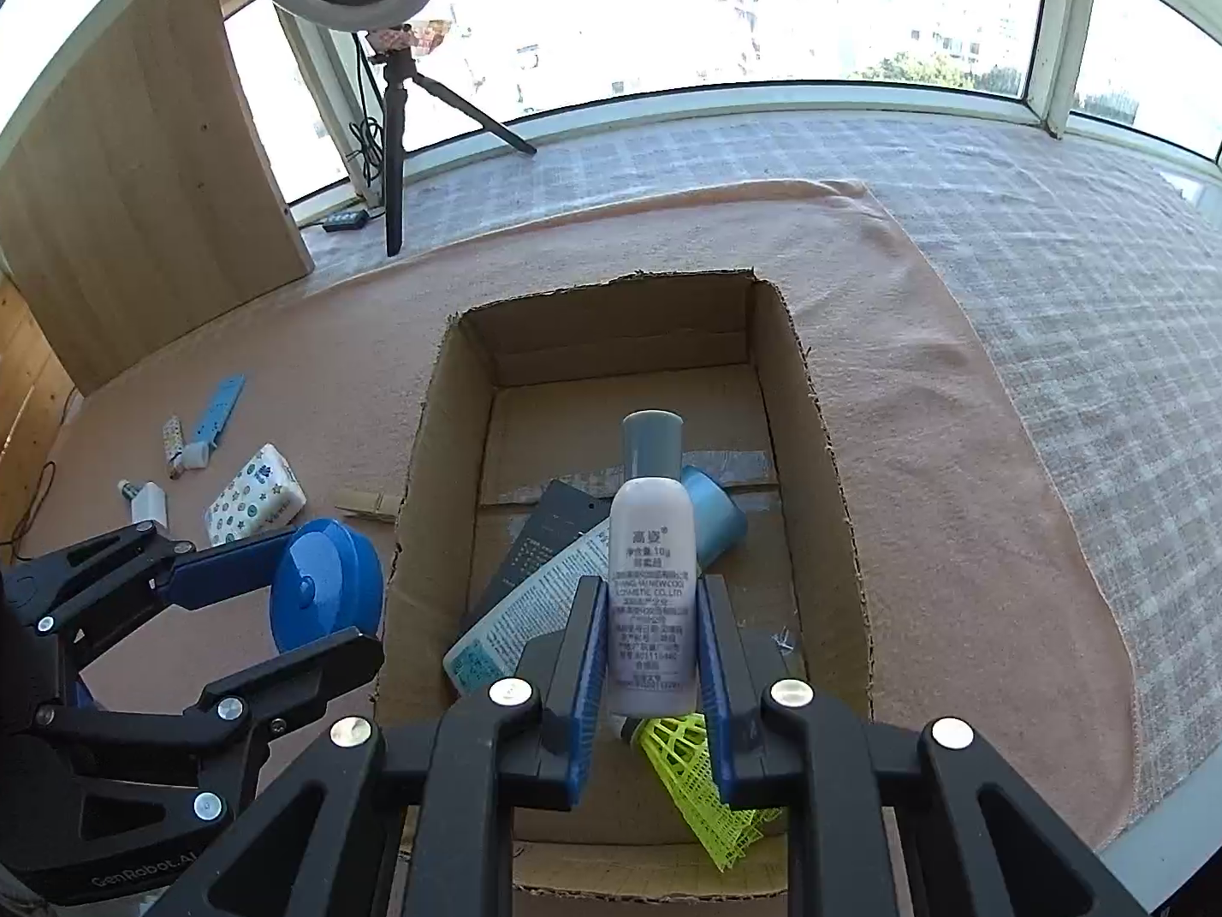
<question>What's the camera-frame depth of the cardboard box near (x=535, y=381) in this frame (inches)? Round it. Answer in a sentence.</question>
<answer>The camera sees the cardboard box near (x=535, y=381) at a depth of 12 inches.</answer>
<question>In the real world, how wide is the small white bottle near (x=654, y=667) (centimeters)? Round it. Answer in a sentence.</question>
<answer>Width-wise, the small white bottle near (x=654, y=667) comes in at 2 centimeters.</answer>
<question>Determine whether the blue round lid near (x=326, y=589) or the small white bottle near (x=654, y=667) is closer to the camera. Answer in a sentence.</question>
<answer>Comparing how far the blue round lid near (x=326, y=589) and the small white bottle near (x=654, y=667) are from the camera, the nearer is the small white bottle.</answer>
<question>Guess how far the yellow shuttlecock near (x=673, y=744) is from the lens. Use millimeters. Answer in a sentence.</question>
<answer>From the viewpoint of this photo, the yellow shuttlecock near (x=673, y=744) is 164 millimeters away.</answer>
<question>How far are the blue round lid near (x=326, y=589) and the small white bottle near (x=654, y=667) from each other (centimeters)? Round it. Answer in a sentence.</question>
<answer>The segment joining the blue round lid near (x=326, y=589) and the small white bottle near (x=654, y=667) has a length of 10 centimeters.</answer>
